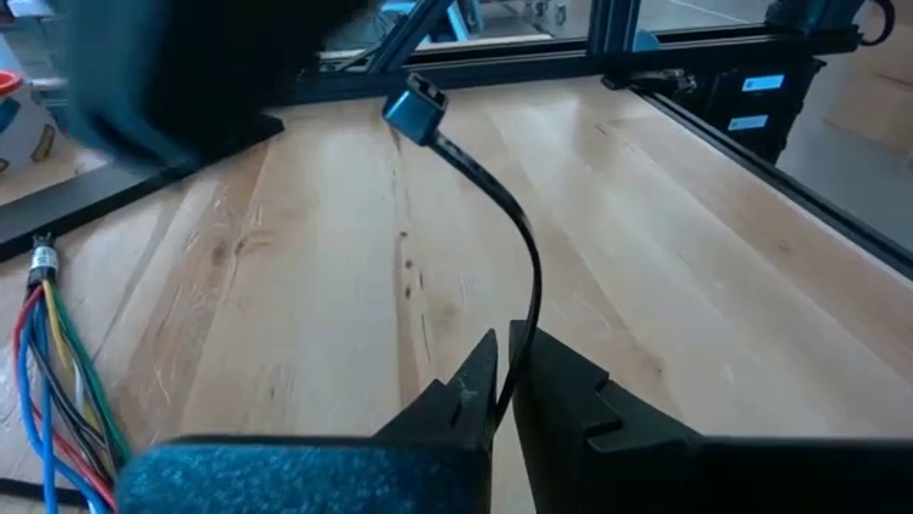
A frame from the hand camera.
Operator: Quick one: tapping the white label at pixel [46, 256] to move it farther from the thin black strip at pixel [853, 229]. left or right side, as seen in the image?
Robot: right
Operator: If someone pokes the right side of the white label at pixel [46, 256] from the camera's perspective, does it slide closer or farther with respect to the thin black strip at pixel [853, 229]?
Robot: farther
